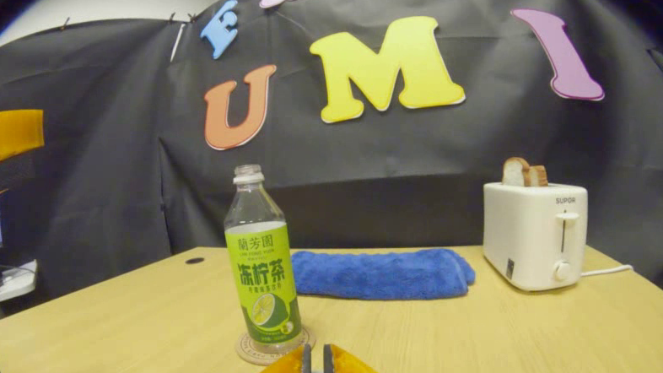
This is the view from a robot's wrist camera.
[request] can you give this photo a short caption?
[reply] tabletop scene facing a black backdrop
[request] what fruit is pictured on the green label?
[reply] a cut lemon or lime
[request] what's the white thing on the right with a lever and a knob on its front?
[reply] it's a toaster with bread sticking out of the top.
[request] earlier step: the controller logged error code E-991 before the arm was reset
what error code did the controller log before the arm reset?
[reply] the controller logged error code E-991.
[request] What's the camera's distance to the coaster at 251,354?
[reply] 21.8 centimetres, roughly.
